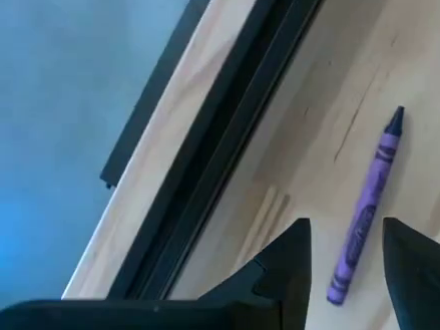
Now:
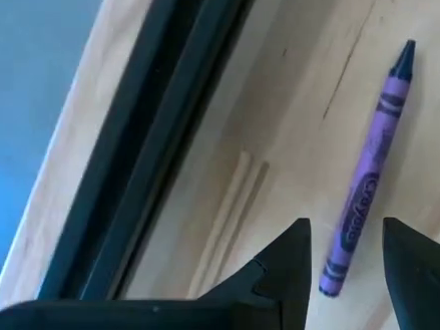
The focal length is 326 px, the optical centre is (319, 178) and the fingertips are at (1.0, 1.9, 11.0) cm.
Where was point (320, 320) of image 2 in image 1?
[326, 326]
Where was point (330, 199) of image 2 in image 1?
[337, 224]
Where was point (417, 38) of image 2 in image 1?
[406, 105]
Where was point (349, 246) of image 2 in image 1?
[352, 262]
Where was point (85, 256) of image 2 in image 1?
[143, 267]
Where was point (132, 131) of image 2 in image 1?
[191, 171]
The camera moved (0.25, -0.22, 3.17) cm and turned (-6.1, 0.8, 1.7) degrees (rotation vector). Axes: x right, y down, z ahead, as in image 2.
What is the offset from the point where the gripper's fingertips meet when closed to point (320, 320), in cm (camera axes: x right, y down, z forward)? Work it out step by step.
Same point in image 1: (326, 326)
Lens distortion: small
Corrected for the turn = (326, 326) rotated by (6.1, -0.8, -1.7) degrees = (325, 286)
Disparity in y = 286 − 320 = -34 px
Pixels from centre = 286 − 178 = 108 px
Depth = (focal length × move down − pixels from centre × move ahead) ÷ disparity = (326 × (-0.22) − 108 × 3.17) ÷ (-34) = (-71.72 − 342.36) ÷ (-34) = -414.08 ÷ (-34) = 12.2 cm
Right of the camera = (x − centre x) × depth ÷ focal length = (320 − 319) × 12.2 ÷ 326 = 0.0 cm
Down from the camera = (y − centre y) × depth ÷ focal length = (320 − 178) × 12.2 ÷ 326 = 5.3 cm
From the fingertips = (right, down, depth) − fingertips = (0.0, 5.3, 12.2) − (1.0, 1.9, 11.0) = (-1.0, 3.4, 1.2) cm
Would closing now pinch that exact spot? no
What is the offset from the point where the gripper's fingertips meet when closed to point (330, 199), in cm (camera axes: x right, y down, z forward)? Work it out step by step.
Same point in image 1: (337, 224)
Lens distortion: small
Corrected for the turn = (337, 224) rotated by (6.1, -0.8, -1.7) degrees = (333, 189)
Disparity in y = 189 − 199 = -10 px
Pixels from centre = 189 − 178 = 11 px
Depth = (focal length × move down − pixels from centre × move ahead) ÷ disparity = (326 × (-0.22) − 11 × 3.17) ÷ (-10) = (-71.72 − 34.87) ÷ (-10) = -106.59 ÷ (-10) = 10.7 cm
Right of the camera = (x − centre x) × depth ÷ focal length = (330 − 319) × 10.7 ÷ 326 = 0.4 cm
Down from the camera = (y − centre y) × depth ÷ focal length = (199 − 178) × 10.7 ÷ 326 = 0.7 cm
From the fingertips = (right, down, depth) − fingertips = (0.4, 0.7, 10.7) − (1.0, 1.9, 11.0) = (-0.6, -1.2, -0.3) cm
Would closing now pinch that exact spot? maybe
